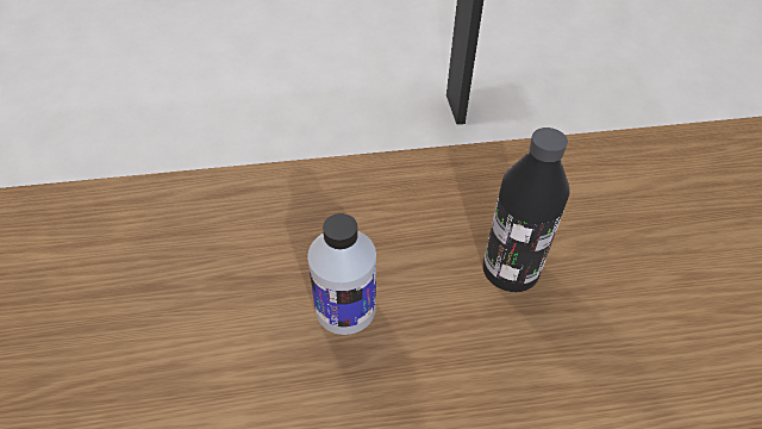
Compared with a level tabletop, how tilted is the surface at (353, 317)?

90 deg

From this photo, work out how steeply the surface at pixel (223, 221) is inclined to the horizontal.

0 deg

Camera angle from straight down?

41 deg

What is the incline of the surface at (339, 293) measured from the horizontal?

90 deg

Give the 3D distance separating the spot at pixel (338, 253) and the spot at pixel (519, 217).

168 millimetres

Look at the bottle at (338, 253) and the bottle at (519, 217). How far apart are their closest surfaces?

123 millimetres

